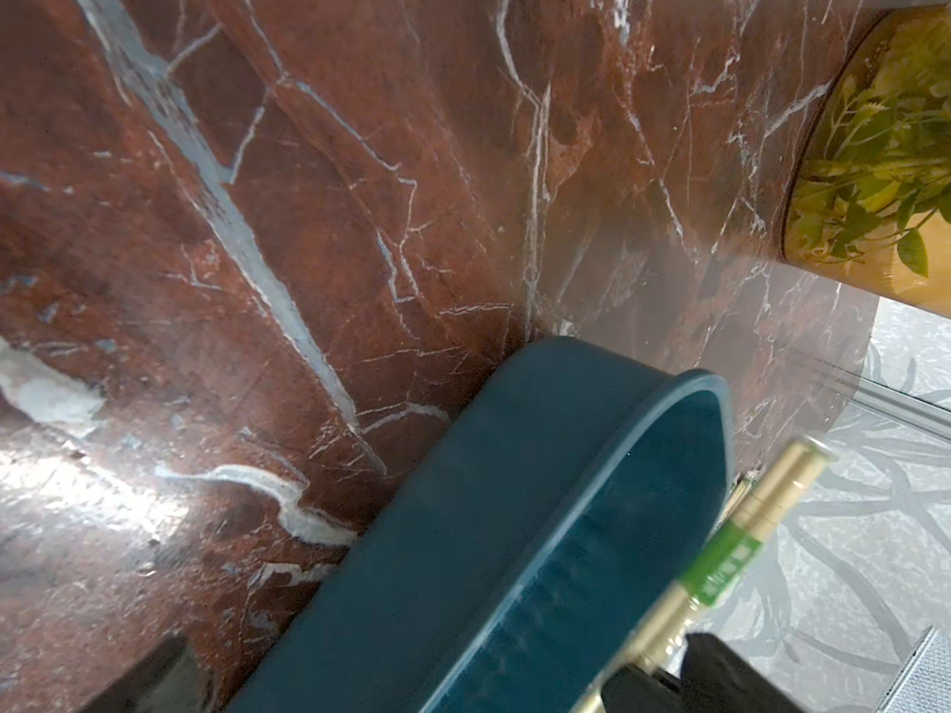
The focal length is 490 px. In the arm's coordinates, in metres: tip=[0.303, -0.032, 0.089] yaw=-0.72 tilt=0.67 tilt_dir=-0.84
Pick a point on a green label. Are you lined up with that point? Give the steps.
Green label: at (732, 548)
Going straight down, the gripper lands at: (279, 453)
Offset right in the picture ≈ 0.107 m
Offset up in the picture ≈ -0.031 m
Picture right, in the arm's axes = (cos(yaw), sin(yaw)) = (cos(-0.72), sin(-0.72)) = (0.752, -0.659)
Picture up, in the arm's axes = (-sin(yaw), cos(yaw)) = (0.659, 0.752)
Move = offset right × picture right + offset up × picture up = 0.107 × (0.752, -0.659) + (-0.031) × (0.659, 0.752) = (0.060, -0.094) m
Target = tip + move = (0.303, -0.032) + (0.060, -0.094) = (0.363, -0.126) m
Length of the move = √(0.060² + (-0.094)²) = 0.112 m
Lined up (within 0.02 m)? 0.112 ≥ 0.02, so no
